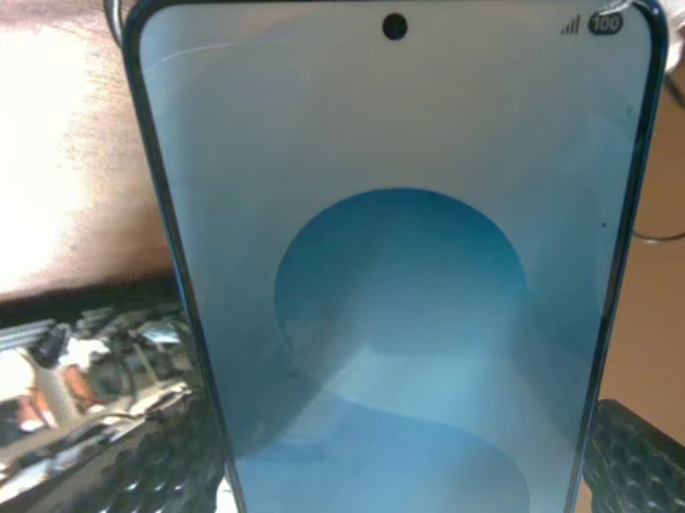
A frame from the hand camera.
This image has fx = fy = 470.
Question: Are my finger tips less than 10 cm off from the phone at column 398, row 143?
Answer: Yep

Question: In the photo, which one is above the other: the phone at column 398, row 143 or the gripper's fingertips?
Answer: The phone at column 398, row 143

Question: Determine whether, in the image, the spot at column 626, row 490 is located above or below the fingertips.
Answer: Below

